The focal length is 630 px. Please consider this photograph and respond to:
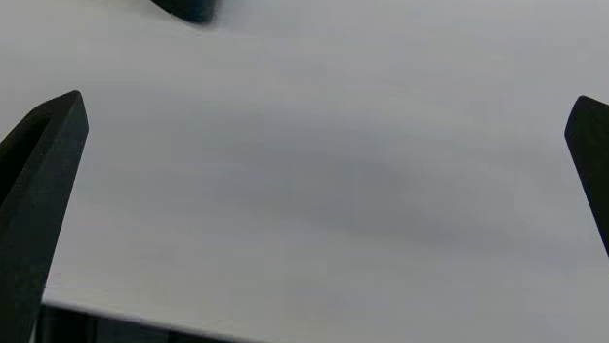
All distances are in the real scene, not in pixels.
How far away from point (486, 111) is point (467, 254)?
2.83 inches

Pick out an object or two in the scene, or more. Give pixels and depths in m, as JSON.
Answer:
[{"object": "table", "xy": [421, 31], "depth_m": 0.286}]

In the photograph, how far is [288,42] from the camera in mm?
287

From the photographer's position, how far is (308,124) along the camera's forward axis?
29.9 cm

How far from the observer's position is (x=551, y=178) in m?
0.307

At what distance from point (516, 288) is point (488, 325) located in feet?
0.081

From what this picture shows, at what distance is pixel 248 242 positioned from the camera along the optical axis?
0.318m

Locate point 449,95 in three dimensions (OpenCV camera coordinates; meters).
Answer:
(0.066, -0.035, 0.295)

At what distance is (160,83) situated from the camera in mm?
293

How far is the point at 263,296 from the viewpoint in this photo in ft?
1.074

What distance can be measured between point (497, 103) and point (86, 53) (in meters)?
0.193

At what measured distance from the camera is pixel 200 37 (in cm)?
28.6

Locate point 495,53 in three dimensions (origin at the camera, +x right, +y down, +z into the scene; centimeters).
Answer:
(8.6, -5.4, 28.9)

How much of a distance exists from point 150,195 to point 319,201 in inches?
3.30

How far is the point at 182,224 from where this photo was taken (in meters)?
0.315
